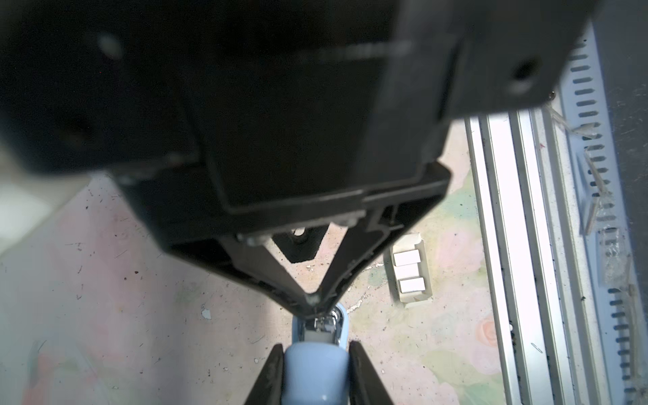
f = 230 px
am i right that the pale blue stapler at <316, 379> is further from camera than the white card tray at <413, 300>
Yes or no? No
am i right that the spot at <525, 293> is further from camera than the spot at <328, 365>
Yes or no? Yes
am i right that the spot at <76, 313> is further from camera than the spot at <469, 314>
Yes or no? Yes
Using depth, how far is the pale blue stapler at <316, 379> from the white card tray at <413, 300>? I'd say 0.197 meters.
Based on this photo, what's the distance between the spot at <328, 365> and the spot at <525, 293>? The distance is about 0.267 meters.
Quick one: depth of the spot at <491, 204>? Approximately 0.239 meters.
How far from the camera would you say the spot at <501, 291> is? About 0.234 meters from the camera.
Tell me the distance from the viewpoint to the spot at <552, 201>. Estimated at 0.233 meters.
